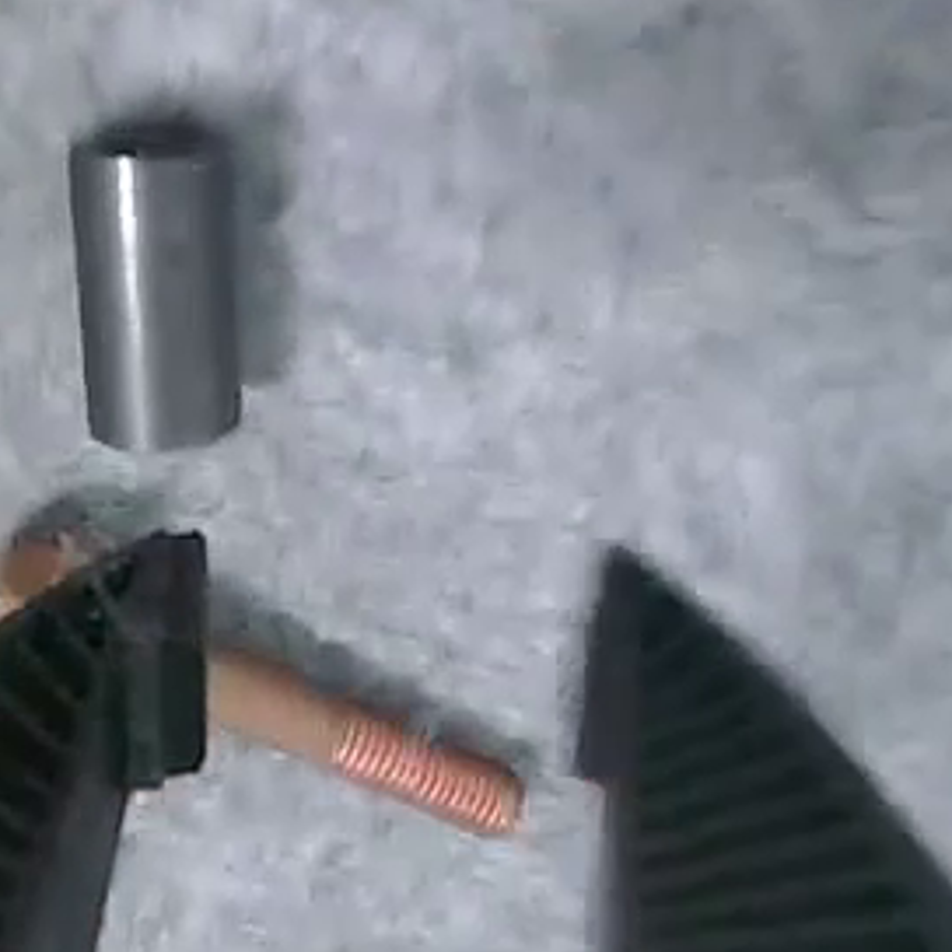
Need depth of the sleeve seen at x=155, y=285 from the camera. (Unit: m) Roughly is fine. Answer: That's 0.17 m.
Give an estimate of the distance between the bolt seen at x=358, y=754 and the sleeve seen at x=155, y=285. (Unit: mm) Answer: Estimated: 68 mm.
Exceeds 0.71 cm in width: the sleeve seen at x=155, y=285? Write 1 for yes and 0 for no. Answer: 1
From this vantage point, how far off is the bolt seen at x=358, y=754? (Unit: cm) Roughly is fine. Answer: That's 20 cm.
